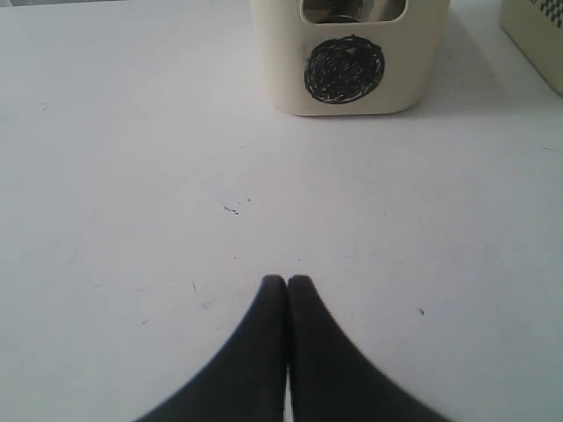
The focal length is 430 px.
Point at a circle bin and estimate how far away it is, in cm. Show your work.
Position in the image: (339, 56)
Edge pixels: (261, 57), (433, 57)
Size in the image = 433 - 261 = 172 px
True size ≈ 14.2 cm
Depth = focal length * true size / size in the image = 430 * 14.2 / 172 = 35.5 cm
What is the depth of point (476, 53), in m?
0.48
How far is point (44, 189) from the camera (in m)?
0.34
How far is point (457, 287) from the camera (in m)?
0.26
